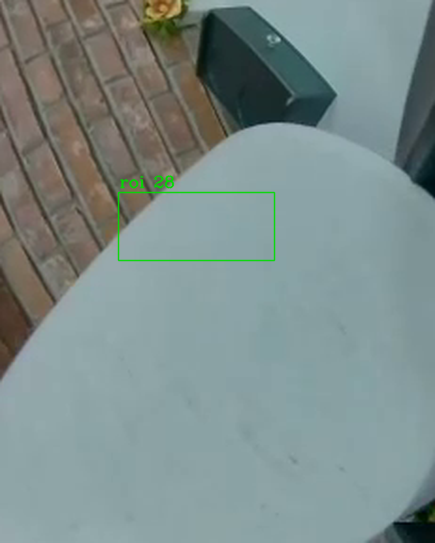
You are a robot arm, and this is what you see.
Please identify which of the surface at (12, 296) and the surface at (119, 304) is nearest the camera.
the surface at (119, 304)
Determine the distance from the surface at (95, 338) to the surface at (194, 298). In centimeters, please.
approx. 2.4 cm
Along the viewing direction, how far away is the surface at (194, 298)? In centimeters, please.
approx. 5.9 cm
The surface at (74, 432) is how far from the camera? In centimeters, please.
approx. 5.5 cm
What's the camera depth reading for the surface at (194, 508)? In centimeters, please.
approx. 4.9 cm
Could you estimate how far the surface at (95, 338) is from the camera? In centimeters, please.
approx. 6.0 cm
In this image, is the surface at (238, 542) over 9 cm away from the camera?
no
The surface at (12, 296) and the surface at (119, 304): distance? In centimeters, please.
approx. 53.1 cm
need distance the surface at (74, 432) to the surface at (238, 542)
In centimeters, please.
approx. 4.7 cm
